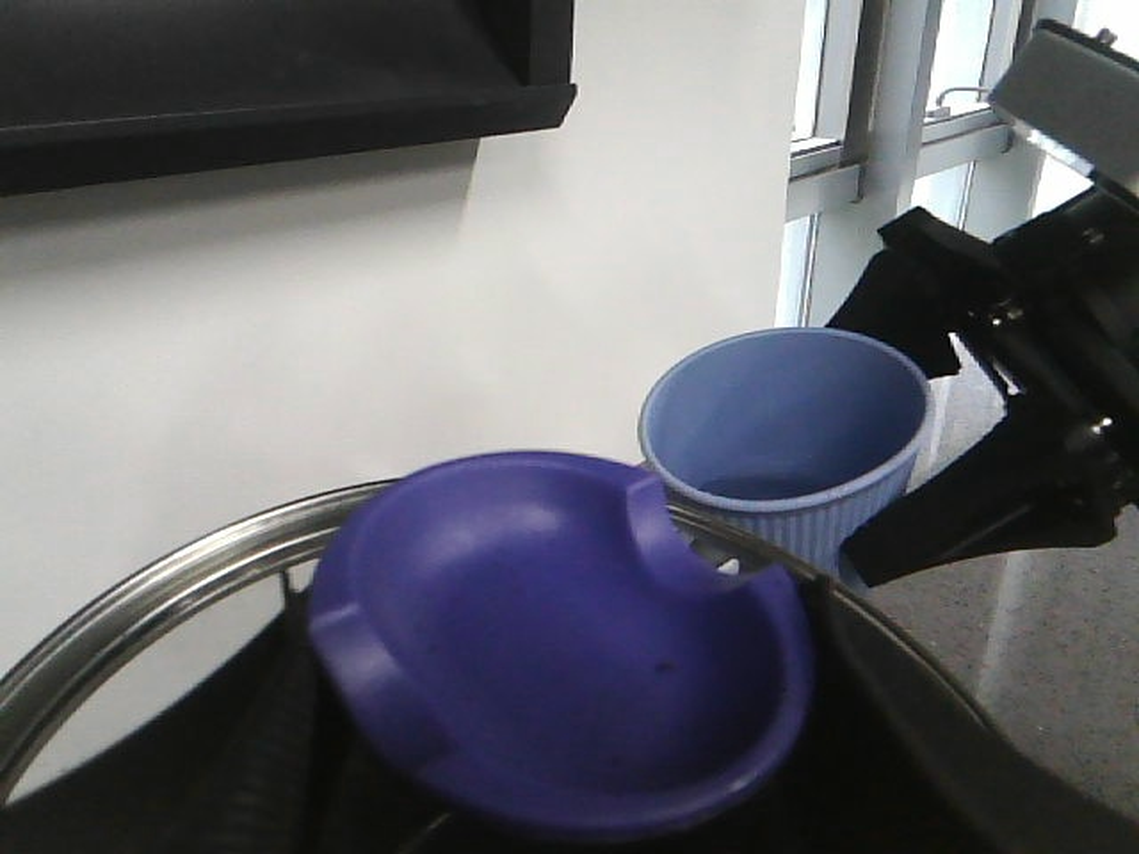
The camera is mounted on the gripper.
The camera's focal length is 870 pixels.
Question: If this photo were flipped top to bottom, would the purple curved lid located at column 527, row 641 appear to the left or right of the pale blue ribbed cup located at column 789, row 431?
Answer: Left.

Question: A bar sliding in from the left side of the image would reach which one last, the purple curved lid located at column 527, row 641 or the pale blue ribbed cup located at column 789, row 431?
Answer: The pale blue ribbed cup.

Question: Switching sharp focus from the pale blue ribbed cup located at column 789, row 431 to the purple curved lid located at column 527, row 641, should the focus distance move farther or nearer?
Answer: Nearer.

